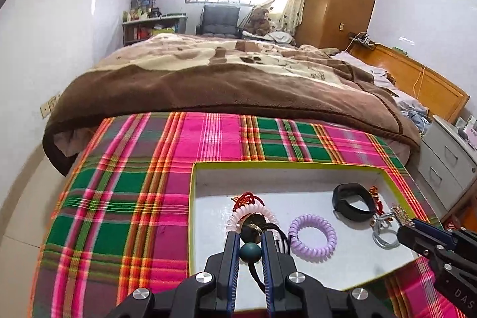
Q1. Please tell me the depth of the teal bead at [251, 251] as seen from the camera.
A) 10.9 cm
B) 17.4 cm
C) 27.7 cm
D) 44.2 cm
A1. A

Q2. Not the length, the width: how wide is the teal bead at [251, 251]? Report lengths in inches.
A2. 0.5 in

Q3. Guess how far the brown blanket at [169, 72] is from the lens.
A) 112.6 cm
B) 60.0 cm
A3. B

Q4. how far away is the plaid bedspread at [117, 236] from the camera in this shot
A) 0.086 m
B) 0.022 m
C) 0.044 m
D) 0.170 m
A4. D

